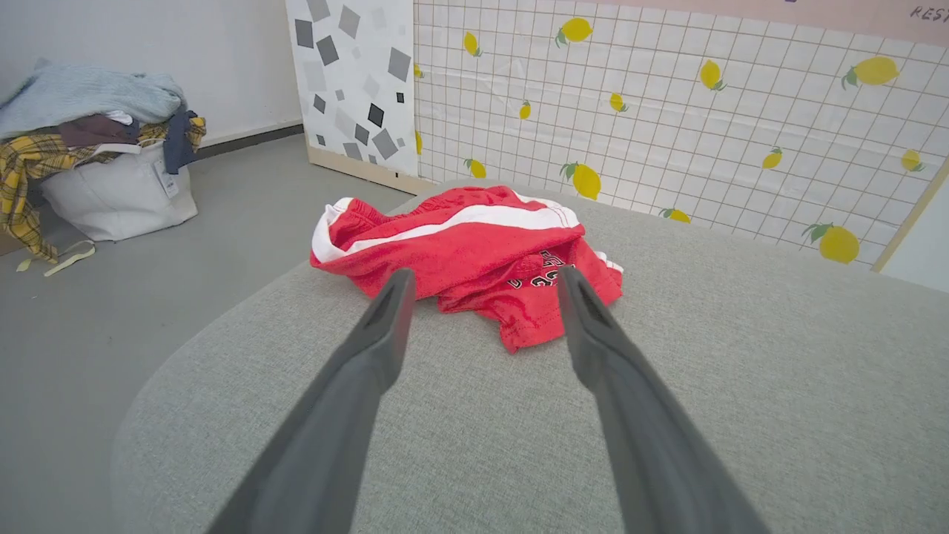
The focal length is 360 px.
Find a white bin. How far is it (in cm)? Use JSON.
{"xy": [118, 196], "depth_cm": 93.8}
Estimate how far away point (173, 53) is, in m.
1.273
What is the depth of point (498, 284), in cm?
30.1
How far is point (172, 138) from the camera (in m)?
0.996
